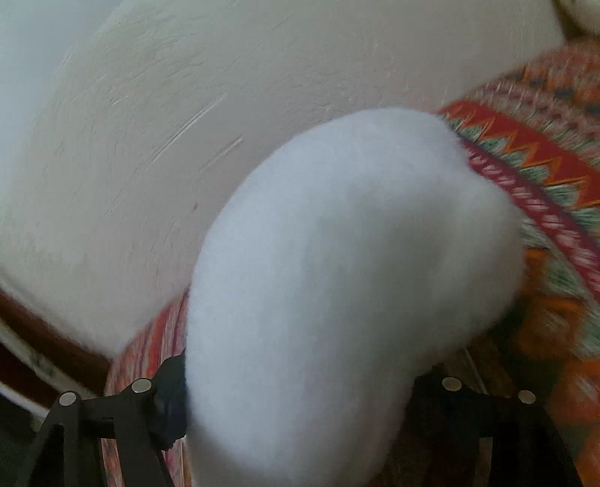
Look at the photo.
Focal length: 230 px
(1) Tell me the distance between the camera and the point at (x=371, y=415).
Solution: 0.064 m.
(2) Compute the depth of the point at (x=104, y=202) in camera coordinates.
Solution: 0.345 m.
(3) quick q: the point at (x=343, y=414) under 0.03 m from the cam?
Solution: No.
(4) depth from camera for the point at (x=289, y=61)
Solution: 0.256 m.
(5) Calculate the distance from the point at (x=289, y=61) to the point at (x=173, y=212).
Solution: 0.273 m.
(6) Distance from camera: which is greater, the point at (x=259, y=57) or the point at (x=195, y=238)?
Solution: The point at (x=195, y=238).
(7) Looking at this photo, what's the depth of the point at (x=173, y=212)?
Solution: 0.373 m.
